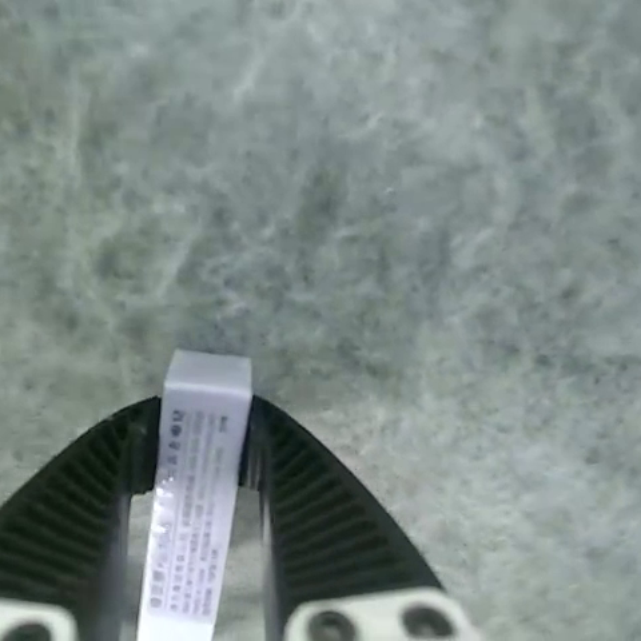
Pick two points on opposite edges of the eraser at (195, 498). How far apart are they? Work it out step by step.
Actual span ≈ 1.6 cm
Edges: (153, 494), (236, 503)
Span in pixels = √((236 - 153)² + (503 - 494)²) = 83 px
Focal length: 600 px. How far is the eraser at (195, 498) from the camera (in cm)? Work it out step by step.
Depth = focal length · actual span / span in pixels = 600 · 1.6 / 83 = 11.6 cm
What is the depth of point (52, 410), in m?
0.131
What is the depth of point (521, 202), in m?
0.112
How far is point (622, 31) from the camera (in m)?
0.101
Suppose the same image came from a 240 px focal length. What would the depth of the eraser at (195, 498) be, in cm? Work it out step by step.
Depth = focal length · actual span / span in pixels = 240 · 1.6 / 83 = 4.6 cm
